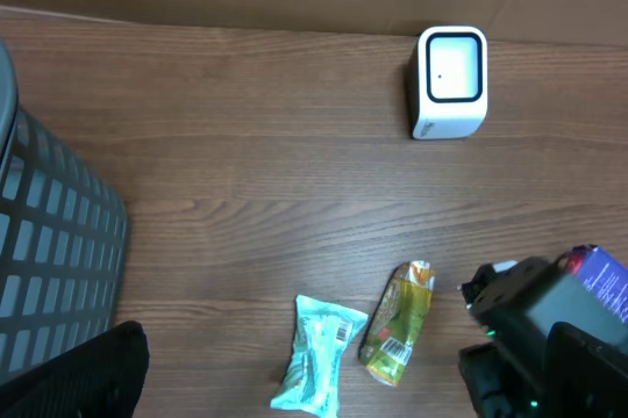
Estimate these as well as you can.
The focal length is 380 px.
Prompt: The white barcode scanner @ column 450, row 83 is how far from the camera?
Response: 467 mm.

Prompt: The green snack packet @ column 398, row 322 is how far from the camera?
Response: 424 mm.

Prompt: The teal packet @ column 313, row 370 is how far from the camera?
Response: 414 mm.

